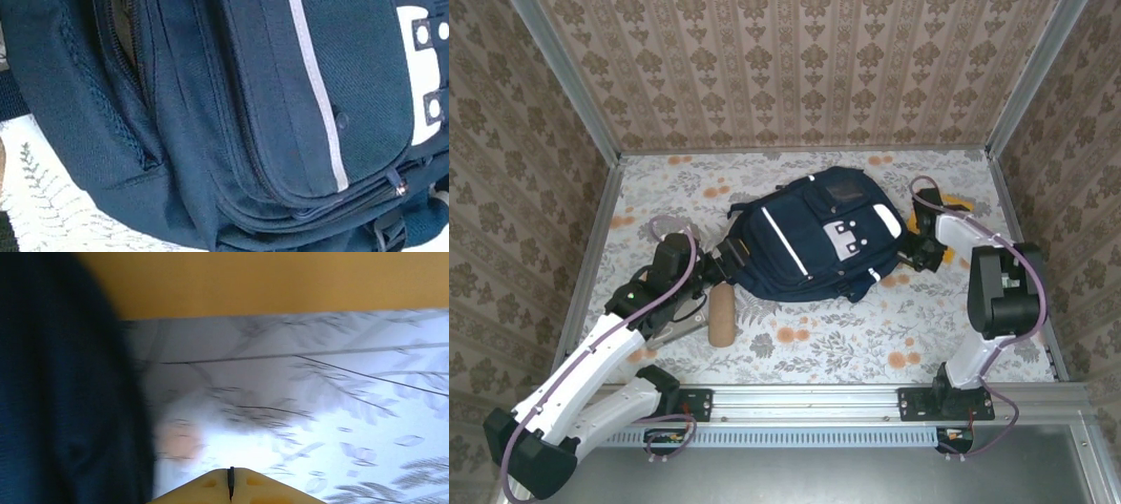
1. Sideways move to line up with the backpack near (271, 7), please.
Estimate: 0.6 in to the right.
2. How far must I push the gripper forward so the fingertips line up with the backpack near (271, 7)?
Around 7.4 in forward.
